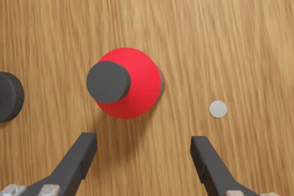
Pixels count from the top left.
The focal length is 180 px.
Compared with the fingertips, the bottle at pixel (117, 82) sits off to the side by 1.8 centimetres left.
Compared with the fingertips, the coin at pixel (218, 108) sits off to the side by 10.3 centimetres right.
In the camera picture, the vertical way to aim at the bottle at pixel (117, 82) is up.
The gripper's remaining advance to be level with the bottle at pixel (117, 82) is 1.6 centimetres.
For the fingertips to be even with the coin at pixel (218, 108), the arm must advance 13.1 centimetres.
